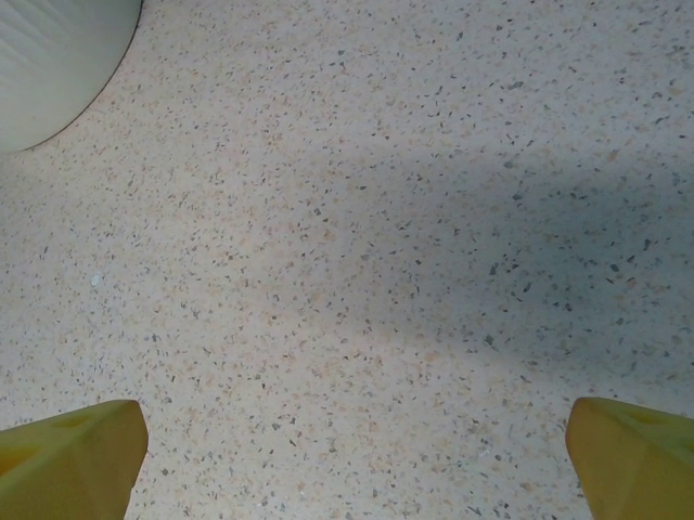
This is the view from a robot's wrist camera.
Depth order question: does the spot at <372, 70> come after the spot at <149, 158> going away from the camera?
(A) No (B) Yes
(A)
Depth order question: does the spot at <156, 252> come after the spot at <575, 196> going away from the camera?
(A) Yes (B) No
(A)
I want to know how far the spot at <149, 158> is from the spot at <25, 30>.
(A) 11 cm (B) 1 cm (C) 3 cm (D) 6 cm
(A)
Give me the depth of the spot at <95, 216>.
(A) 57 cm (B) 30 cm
(B)
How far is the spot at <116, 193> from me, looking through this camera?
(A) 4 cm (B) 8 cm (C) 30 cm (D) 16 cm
(C)
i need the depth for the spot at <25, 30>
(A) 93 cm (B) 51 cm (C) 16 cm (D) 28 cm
(D)
